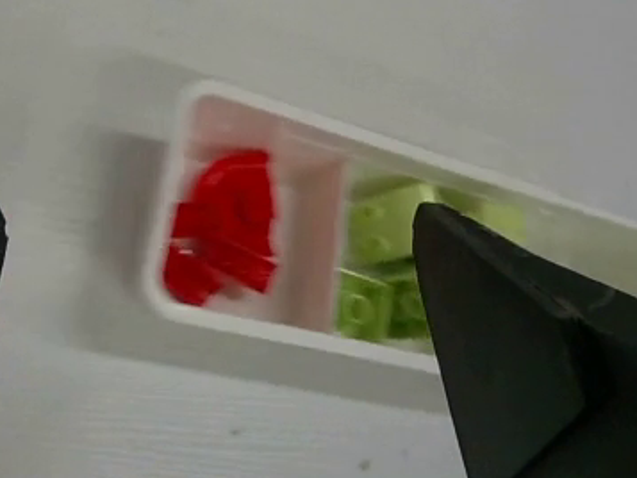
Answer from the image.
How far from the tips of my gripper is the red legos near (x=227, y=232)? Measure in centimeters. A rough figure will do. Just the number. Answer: 17
